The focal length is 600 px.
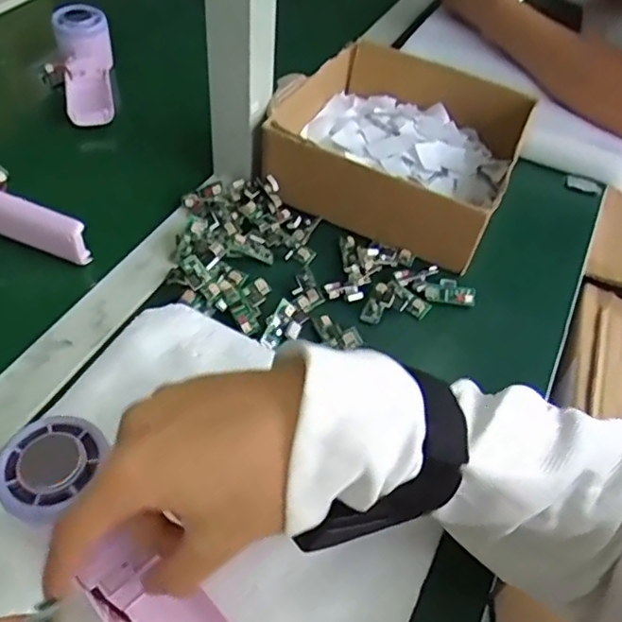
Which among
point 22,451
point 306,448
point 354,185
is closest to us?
point 306,448

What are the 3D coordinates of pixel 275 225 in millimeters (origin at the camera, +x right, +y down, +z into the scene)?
(-30, -73, 514)

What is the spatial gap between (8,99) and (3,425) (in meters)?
0.60

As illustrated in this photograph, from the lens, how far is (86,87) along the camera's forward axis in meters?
0.62

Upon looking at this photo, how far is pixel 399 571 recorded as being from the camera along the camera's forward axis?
1.099ft

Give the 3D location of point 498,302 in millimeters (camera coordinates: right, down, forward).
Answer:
(152, -7, 489)

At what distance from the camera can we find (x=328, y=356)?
0.25 m

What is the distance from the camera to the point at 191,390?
0.26 metres

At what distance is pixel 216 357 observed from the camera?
1.372 feet

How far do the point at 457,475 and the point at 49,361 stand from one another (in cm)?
28.8

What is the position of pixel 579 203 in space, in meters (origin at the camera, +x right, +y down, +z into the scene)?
(0.261, -0.104, 0.584)

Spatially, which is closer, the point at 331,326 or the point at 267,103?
the point at 331,326

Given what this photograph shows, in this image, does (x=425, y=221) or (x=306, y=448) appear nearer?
(x=306, y=448)

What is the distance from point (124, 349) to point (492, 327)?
0.28 metres

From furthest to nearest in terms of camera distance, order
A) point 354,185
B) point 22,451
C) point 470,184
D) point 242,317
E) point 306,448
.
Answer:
point 470,184
point 354,185
point 242,317
point 22,451
point 306,448

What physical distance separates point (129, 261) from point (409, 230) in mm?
230

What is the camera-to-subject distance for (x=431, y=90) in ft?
2.07

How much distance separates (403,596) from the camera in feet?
1.08

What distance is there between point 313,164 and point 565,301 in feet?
0.78

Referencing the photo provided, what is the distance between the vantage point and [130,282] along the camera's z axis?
46.7 cm

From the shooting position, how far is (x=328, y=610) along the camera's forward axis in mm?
315

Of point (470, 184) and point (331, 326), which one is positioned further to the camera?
point (470, 184)

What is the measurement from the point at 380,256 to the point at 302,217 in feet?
0.26
